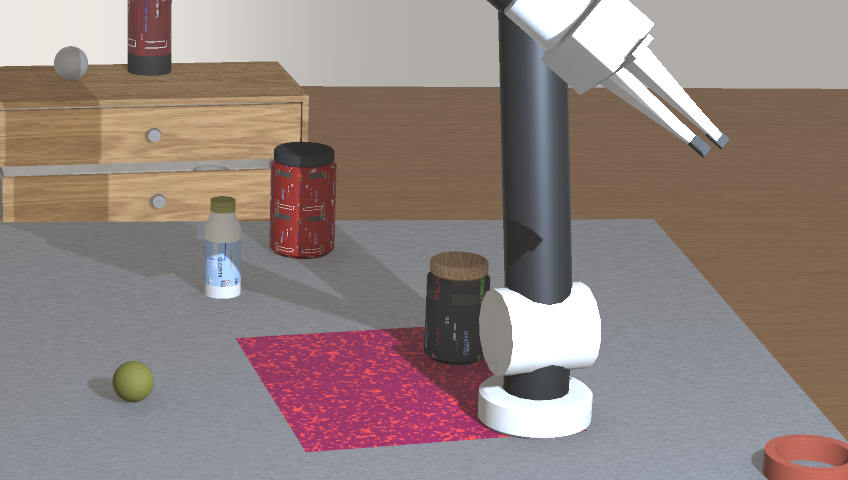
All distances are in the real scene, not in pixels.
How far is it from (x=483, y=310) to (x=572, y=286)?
95 mm

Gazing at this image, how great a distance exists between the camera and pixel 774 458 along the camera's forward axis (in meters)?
2.13

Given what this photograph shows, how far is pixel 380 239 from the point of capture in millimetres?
2865

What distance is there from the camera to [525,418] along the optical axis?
2207 mm

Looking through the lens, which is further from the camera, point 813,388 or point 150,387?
point 813,388

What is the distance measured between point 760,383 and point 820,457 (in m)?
0.22

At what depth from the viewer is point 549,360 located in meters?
2.21

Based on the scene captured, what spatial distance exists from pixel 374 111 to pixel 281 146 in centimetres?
387.3

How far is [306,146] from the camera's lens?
9.108 ft

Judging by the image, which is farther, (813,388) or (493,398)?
(813,388)

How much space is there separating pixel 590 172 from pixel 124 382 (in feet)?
12.76

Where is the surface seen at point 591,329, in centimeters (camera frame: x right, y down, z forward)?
(17.0, 9.1, 221.2)

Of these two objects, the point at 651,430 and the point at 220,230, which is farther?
the point at 220,230

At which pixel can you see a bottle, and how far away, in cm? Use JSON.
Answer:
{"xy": [222, 250], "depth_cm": 258.9}

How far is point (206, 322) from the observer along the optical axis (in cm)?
252.2

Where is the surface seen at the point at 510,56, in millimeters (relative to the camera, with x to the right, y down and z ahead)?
(87, -184, 2183)

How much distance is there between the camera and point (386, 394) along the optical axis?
2323mm

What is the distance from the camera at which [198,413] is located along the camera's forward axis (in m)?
2.25
